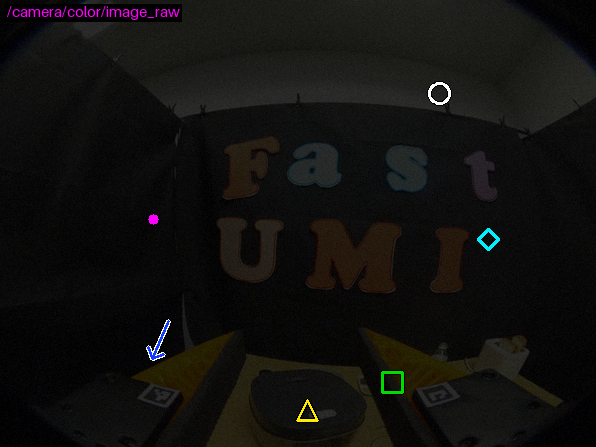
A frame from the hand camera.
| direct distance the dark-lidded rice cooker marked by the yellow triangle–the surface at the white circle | 1835 mm. |
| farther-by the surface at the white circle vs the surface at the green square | 1054 mm. |
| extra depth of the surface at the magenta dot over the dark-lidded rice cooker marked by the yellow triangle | 631 mm. |
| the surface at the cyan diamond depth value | 776 mm. |
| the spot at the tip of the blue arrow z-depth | 735 mm. |
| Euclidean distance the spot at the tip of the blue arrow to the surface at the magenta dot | 722 mm. |
